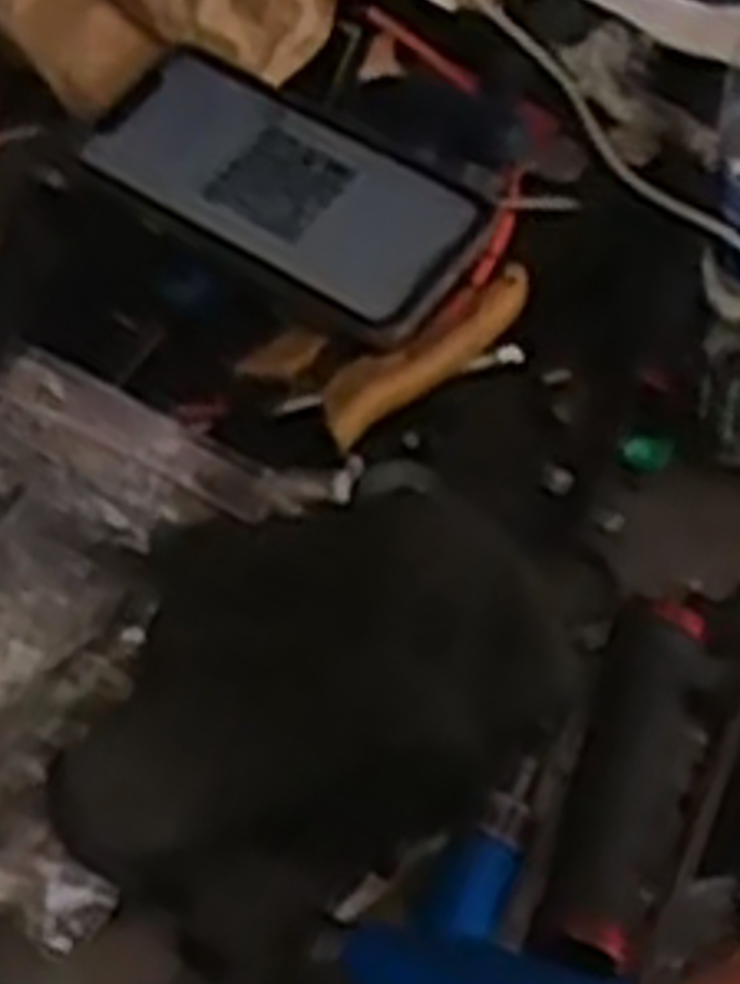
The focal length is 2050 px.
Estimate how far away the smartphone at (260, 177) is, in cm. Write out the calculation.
Opposite edges: (122, 108), (456, 285)
True size across the line of sight ≈ 13.8 cm
Size in pixels = √((456 - 122)² + (285 - 108)²) = 378 px
Distance = focal length × true size / size in pixels = 2050 × 13.8 / 378 = 74.8 cm
